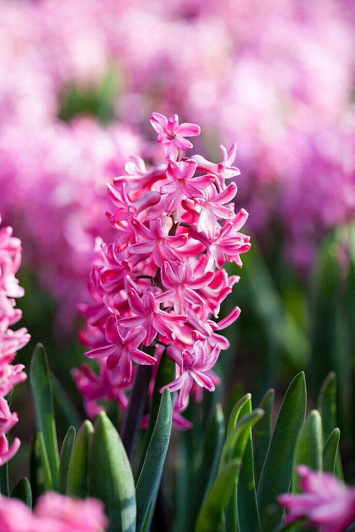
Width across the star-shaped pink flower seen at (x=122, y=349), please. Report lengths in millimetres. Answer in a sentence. The star-shaped pink flower seen at (x=122, y=349) is roughly 28 millimetres across.
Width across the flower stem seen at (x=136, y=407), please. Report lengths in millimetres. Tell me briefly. The flower stem seen at (x=136, y=407) is roughly 9 millimetres across.
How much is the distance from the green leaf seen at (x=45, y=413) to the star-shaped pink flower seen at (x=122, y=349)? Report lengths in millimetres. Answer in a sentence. The green leaf seen at (x=45, y=413) and the star-shaped pink flower seen at (x=122, y=349) sit about 93 millimetres from each other.
